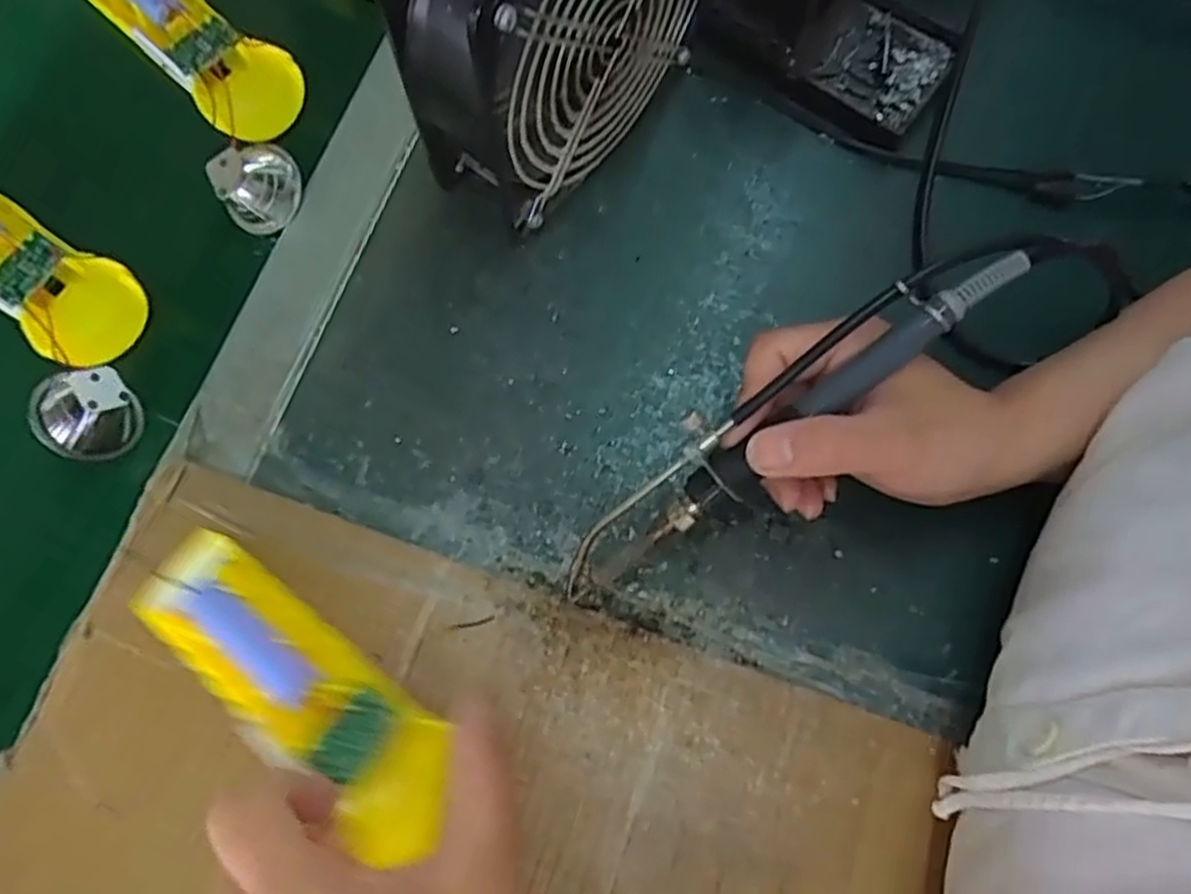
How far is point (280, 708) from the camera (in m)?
0.283
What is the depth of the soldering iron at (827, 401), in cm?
29.7
